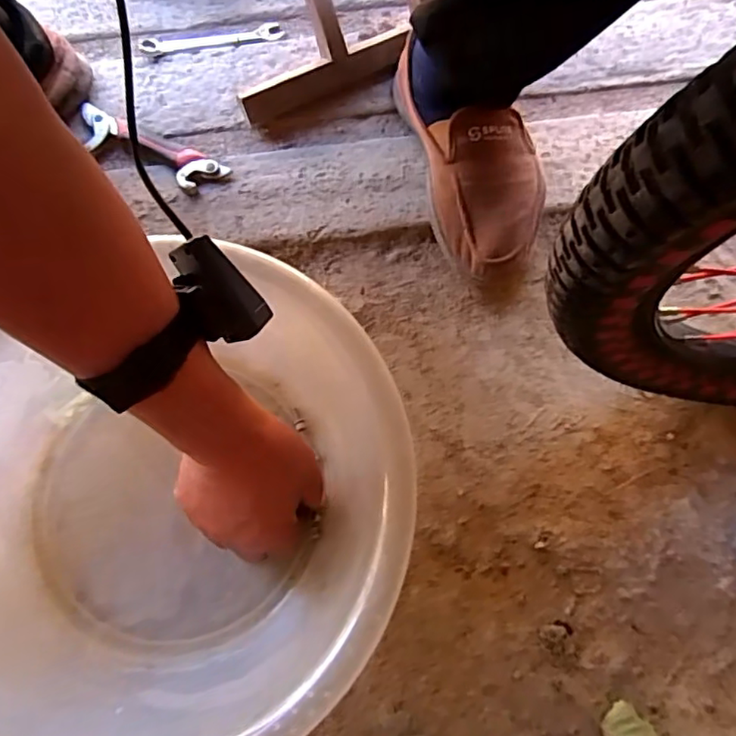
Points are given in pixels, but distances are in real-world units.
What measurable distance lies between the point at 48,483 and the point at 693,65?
73.6cm

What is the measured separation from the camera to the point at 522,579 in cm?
47.7

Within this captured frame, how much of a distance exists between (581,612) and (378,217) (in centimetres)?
36.0

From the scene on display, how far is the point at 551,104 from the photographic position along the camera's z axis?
1.986 ft

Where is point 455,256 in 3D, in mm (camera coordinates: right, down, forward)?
(75, -99, 520)

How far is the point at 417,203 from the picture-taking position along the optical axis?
21.64 inches

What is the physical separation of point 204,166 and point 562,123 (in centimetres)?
35.9

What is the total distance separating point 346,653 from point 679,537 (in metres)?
0.284

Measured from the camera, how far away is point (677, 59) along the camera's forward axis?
0.619 metres

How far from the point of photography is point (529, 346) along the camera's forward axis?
530 mm

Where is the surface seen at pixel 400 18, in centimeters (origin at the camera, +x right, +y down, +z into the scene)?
(3.6, -39.1, 63.5)

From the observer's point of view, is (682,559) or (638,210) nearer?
(638,210)

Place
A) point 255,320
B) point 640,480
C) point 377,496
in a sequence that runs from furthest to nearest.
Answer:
1. point 640,480
2. point 377,496
3. point 255,320

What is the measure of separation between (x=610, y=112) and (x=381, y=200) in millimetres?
260

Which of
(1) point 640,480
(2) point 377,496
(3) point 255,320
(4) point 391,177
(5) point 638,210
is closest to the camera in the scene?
(5) point 638,210

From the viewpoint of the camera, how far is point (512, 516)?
49.0 cm

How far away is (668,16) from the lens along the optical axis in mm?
647

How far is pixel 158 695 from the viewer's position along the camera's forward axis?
16.33 inches

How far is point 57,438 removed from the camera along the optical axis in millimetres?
490

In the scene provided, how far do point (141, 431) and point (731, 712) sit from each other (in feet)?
1.578

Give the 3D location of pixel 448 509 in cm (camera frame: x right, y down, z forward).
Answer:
(6.3, 10.9, 49.0)

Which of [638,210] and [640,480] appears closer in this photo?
[638,210]

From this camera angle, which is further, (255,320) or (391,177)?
(391,177)
